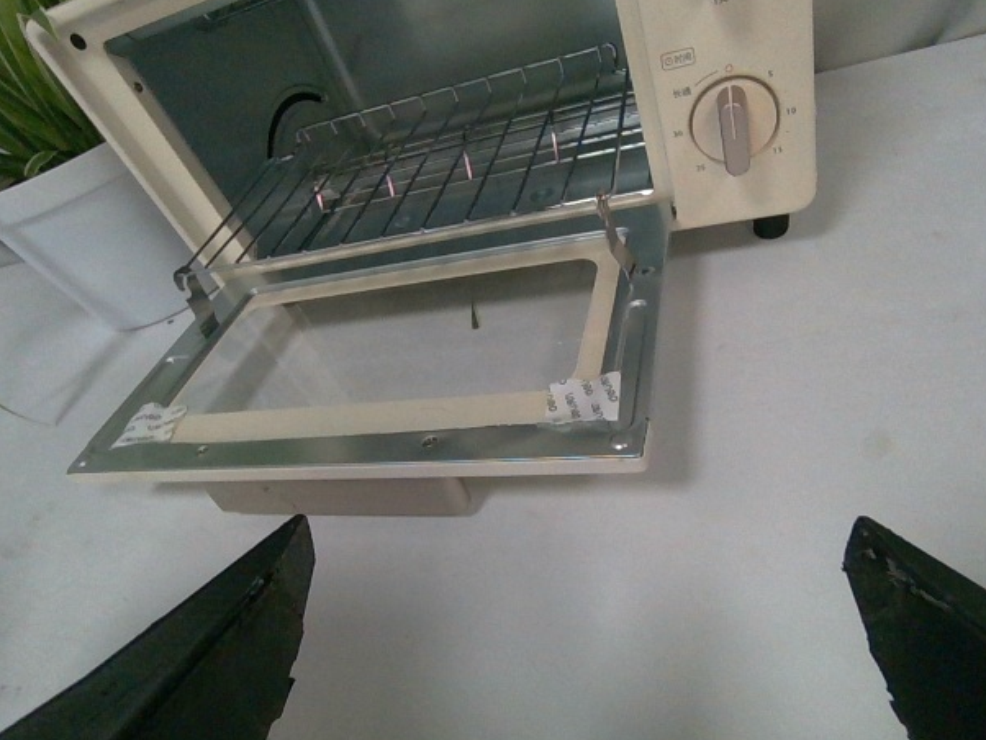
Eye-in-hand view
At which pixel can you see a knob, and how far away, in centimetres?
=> x=732, y=120, 26.7 cm
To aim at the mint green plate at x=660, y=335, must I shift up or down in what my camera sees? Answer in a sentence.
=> This photo doesn't show any mint green plate.
